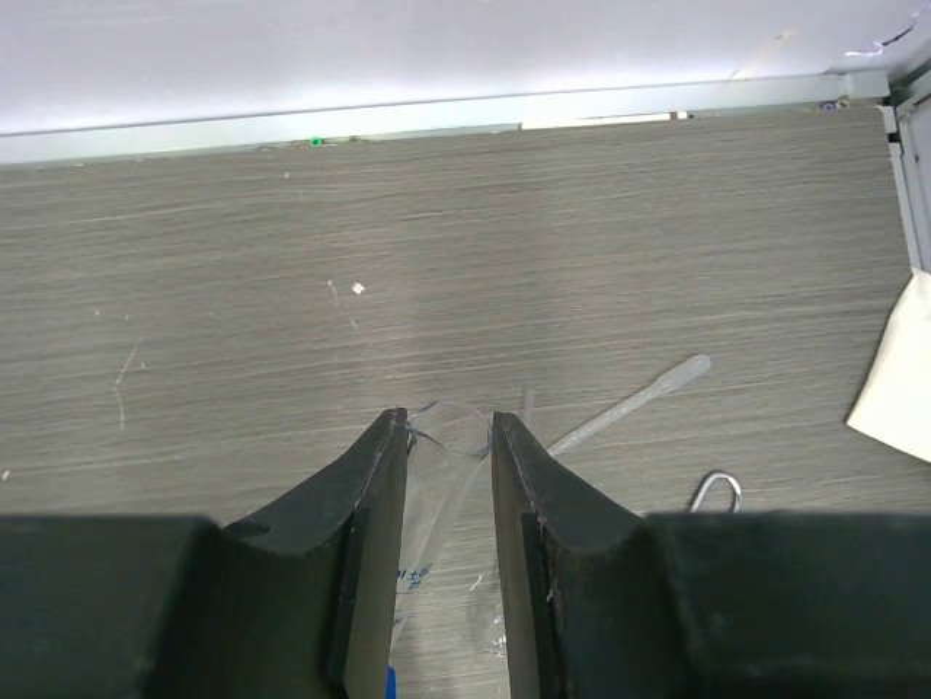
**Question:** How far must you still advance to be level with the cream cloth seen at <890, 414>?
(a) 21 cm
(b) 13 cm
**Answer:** (b) 13 cm

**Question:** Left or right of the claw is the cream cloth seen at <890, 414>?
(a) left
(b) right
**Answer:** (b) right

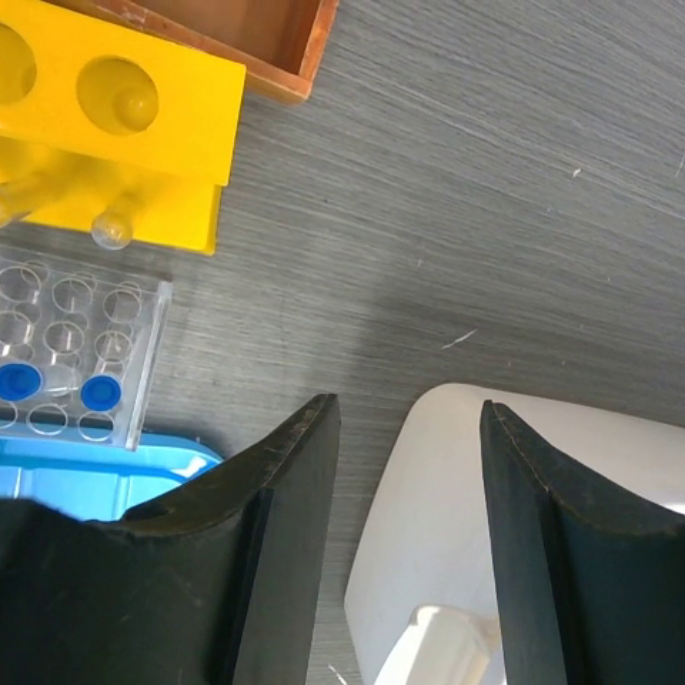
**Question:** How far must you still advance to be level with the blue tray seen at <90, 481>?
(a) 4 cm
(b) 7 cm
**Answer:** (a) 4 cm

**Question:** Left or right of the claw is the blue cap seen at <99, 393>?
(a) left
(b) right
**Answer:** (a) left

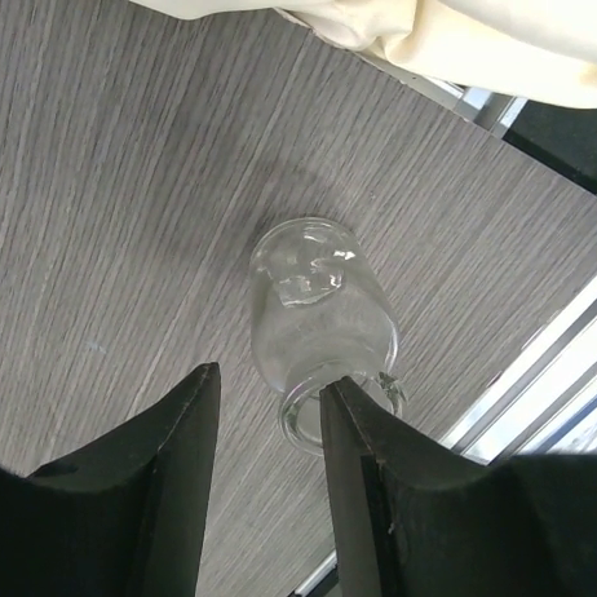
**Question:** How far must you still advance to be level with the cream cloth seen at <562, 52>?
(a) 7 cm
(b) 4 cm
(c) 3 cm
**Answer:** (a) 7 cm

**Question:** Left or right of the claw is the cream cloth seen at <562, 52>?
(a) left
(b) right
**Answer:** (b) right

